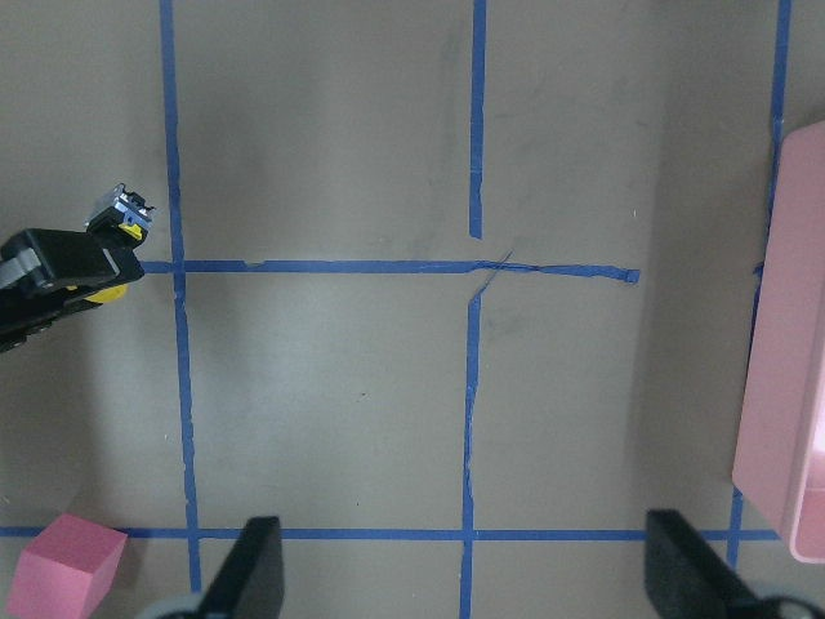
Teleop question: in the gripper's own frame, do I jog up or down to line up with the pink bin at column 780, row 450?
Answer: Down
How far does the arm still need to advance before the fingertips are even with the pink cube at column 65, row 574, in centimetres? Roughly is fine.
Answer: 28 centimetres
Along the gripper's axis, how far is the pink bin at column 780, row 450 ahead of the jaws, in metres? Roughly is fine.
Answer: 0.28 metres
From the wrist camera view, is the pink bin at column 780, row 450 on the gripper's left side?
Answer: No
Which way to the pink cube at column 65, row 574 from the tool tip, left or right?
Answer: Left
